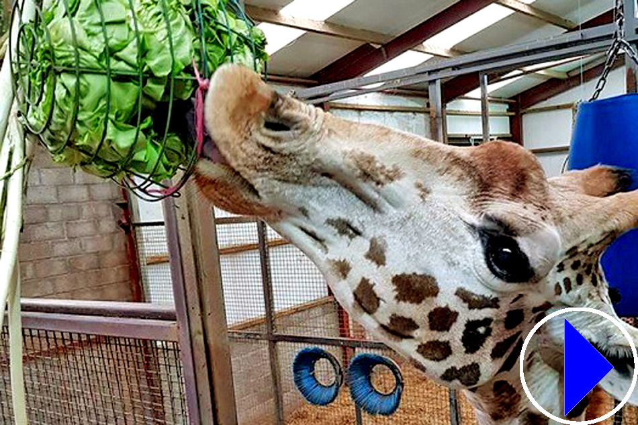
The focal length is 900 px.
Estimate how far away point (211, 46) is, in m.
2.295
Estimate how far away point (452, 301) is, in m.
2.350
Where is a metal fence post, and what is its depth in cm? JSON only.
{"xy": [269, 317], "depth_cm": 446.0}
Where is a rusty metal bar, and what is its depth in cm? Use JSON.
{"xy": [309, 340], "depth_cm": 404.9}
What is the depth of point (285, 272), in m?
6.312
